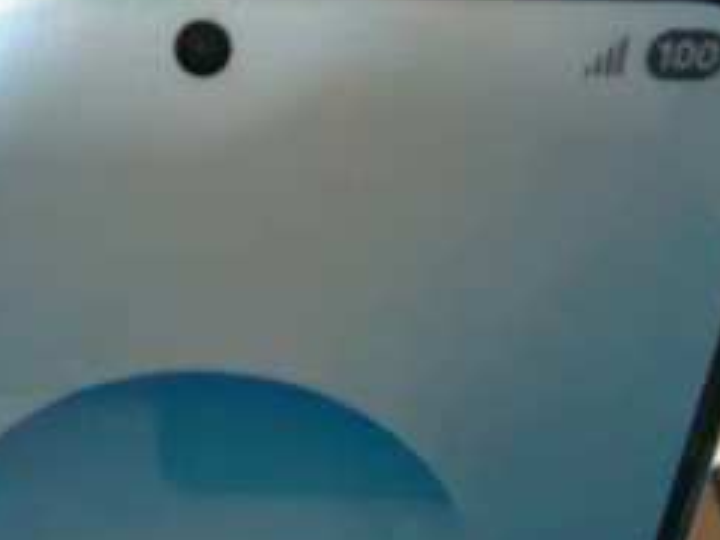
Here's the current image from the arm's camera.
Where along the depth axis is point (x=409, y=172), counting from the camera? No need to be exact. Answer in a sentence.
In this image, the depth of point (x=409, y=172) is roughly 6 centimetres.
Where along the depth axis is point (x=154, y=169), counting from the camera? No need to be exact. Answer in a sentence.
In this image, the depth of point (x=154, y=169) is roughly 6 centimetres.
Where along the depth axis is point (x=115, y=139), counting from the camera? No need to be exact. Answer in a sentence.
In this image, the depth of point (x=115, y=139) is roughly 6 centimetres.
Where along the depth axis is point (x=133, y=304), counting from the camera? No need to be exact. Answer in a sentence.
In this image, the depth of point (x=133, y=304) is roughly 7 centimetres.
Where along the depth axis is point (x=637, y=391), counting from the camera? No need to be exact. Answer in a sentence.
In this image, the depth of point (x=637, y=391) is roughly 7 centimetres.
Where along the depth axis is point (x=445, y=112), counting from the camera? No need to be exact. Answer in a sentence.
In this image, the depth of point (x=445, y=112) is roughly 6 centimetres.
